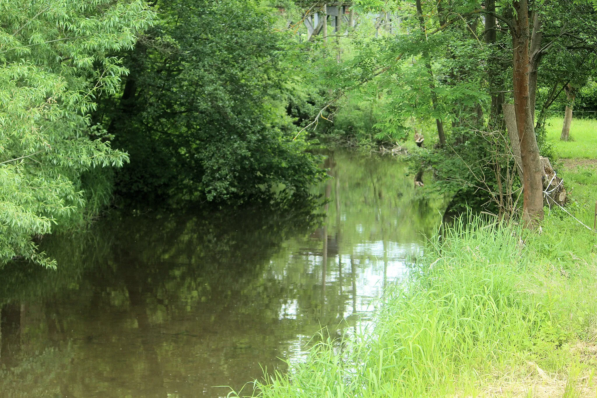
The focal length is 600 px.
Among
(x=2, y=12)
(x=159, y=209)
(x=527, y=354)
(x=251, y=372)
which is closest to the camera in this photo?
(x=527, y=354)

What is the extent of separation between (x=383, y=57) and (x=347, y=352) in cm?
686

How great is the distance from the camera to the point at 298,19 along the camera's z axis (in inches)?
1174

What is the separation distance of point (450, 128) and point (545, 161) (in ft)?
12.7

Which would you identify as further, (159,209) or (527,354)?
(159,209)

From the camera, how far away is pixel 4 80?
7.79 m

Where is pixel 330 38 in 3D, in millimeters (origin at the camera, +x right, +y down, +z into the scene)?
(1865, -9348, 35094)

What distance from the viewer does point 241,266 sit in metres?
11.6

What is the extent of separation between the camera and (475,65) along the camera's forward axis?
11.4 meters

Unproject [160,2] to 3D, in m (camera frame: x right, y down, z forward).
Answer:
(-3.53, -5.01, 15.35)

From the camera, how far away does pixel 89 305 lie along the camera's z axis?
916 centimetres

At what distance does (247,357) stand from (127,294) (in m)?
3.31

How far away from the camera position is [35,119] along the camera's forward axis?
7.82 metres

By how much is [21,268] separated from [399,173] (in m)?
17.5

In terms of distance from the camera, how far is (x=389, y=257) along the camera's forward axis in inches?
460

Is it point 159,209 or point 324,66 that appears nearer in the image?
point 324,66

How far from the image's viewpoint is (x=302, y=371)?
198 inches

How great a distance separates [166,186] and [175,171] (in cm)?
84

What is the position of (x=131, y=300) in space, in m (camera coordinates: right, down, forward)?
(-2.61, 1.59, 9.41)

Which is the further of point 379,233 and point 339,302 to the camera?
point 379,233

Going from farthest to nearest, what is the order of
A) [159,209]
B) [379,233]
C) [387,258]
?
[159,209], [379,233], [387,258]

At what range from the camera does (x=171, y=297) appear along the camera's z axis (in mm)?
9578

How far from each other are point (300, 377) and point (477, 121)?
10157 millimetres
